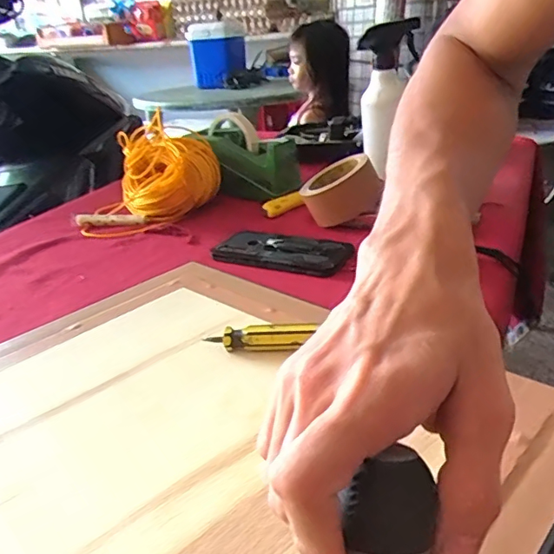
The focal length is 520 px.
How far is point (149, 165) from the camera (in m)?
0.744
